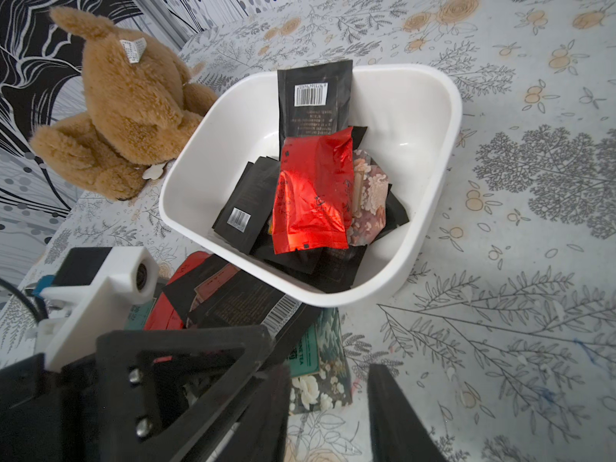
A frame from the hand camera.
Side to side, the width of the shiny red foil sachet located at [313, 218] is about 2 in.
